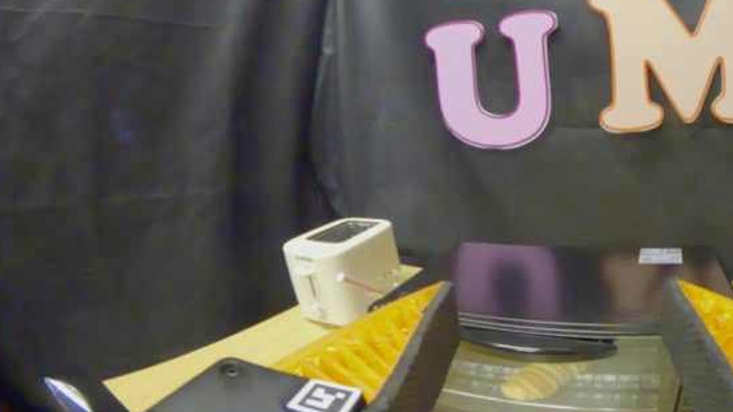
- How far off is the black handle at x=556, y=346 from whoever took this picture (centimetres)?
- 29.9 cm.
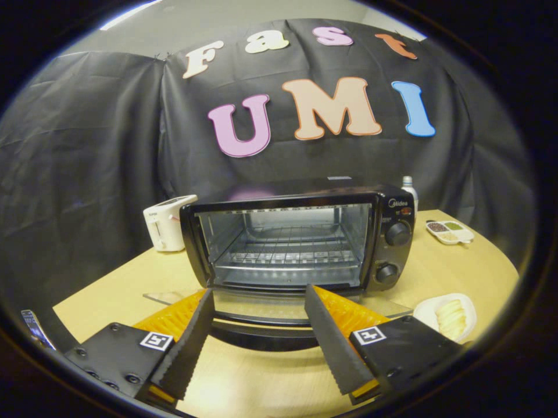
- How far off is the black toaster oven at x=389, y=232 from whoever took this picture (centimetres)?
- 22.1 cm.
